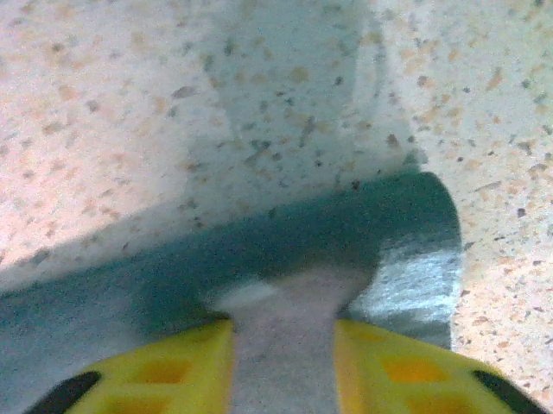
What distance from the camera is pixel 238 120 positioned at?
0.07 metres

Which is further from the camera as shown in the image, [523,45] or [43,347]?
[43,347]

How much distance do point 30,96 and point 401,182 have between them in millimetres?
86

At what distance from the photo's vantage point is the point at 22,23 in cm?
6.8

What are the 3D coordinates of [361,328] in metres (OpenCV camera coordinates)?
(0.021, 0.029, 0.083)

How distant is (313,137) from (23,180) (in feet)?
0.23

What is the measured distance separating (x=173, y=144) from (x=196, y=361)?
0.05m

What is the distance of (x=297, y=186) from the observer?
0.08 metres

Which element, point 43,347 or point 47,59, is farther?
point 43,347

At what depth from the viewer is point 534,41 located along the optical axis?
0.222ft

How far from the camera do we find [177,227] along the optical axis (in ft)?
0.28

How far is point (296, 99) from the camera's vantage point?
0.07m

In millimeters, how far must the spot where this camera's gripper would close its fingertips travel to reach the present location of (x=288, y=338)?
2

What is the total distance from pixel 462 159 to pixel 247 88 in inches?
2.04

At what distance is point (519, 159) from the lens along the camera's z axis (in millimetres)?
78

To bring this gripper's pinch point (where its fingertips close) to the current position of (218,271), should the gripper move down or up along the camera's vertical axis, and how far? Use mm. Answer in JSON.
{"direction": "up", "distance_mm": 20}

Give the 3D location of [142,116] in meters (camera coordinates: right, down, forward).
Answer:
(-0.030, -0.021, 0.075)

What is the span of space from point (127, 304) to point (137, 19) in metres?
0.07

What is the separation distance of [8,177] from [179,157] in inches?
1.70

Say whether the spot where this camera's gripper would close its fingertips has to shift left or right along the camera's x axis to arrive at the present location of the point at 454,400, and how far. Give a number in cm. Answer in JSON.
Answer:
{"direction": "right", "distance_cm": 2.9}

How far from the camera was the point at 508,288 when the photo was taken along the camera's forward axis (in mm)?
93

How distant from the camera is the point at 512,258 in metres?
0.09

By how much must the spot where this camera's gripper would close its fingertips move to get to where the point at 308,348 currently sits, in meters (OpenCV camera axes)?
(0.007, 0.005, 0.003)

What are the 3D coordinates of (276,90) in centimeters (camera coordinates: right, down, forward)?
(0.0, -2.6, 7.2)
